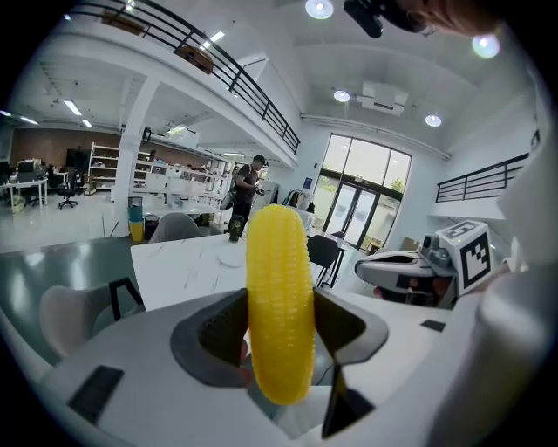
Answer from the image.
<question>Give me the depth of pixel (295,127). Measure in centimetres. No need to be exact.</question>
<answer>462 centimetres.</answer>
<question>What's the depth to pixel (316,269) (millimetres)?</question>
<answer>2525 millimetres.</answer>
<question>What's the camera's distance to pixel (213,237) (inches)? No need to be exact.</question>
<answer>34 inches.</answer>
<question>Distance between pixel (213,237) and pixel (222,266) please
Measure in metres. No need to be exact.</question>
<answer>0.34 metres.</answer>
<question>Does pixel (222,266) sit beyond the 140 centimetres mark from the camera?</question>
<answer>No.</answer>
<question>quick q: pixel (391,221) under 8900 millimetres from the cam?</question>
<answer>Yes.</answer>
